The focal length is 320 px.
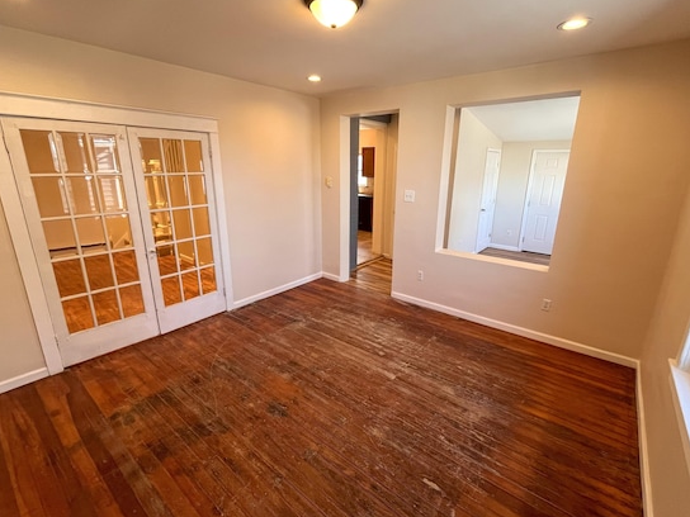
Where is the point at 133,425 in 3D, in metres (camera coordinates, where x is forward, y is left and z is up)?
(2.07, 1.38, -1.09)

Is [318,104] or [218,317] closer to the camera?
[218,317]

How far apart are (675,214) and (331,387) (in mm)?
2907

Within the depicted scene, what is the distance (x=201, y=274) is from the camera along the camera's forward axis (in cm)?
349

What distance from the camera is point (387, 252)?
19.6 ft

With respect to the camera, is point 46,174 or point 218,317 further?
point 218,317

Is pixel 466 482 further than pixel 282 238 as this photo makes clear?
No

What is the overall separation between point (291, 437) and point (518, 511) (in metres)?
1.27

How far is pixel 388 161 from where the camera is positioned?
5.61m

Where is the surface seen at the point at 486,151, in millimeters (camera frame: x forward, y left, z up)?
(5624, -2532, 1921)

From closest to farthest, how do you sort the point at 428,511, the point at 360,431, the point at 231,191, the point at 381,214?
the point at 428,511 < the point at 360,431 < the point at 231,191 < the point at 381,214

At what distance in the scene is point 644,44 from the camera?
7.43ft

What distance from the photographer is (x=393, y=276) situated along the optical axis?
4.08m

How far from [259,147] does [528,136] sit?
16.4ft

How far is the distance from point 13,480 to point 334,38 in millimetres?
3286

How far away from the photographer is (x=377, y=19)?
192cm

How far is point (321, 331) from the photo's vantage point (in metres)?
3.29

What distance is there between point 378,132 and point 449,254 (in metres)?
2.99

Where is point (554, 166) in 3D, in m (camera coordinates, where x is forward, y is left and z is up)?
(5.89, -3.93, 1.72)

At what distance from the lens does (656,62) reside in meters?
2.26

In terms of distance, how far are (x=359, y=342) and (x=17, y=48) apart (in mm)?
3392

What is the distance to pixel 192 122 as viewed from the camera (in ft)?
9.98

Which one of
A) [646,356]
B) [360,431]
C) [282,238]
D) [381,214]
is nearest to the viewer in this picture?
[360,431]
